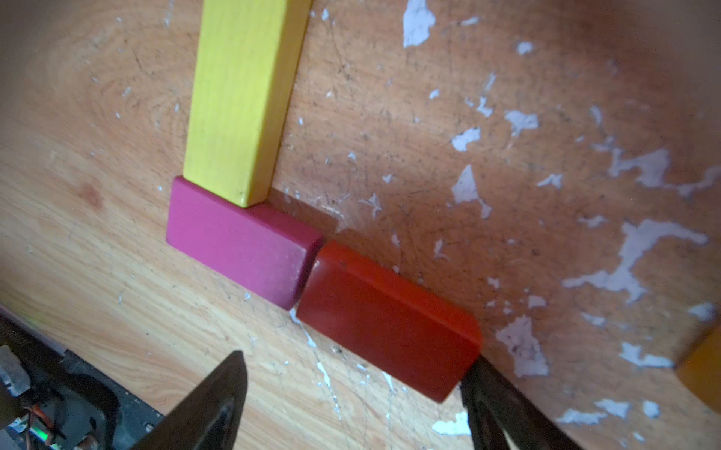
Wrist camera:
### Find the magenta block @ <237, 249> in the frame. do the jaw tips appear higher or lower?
The jaw tips are lower in the frame.

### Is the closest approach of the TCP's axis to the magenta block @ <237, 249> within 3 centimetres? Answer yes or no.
No

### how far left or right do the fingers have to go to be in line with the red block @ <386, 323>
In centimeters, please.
Something like 1.1 centimetres to the right.

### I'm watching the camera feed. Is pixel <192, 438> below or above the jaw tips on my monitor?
Pixel <192, 438> appears below the jaw tips in the image.

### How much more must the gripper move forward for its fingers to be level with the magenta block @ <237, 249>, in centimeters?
1.8 centimetres or so.

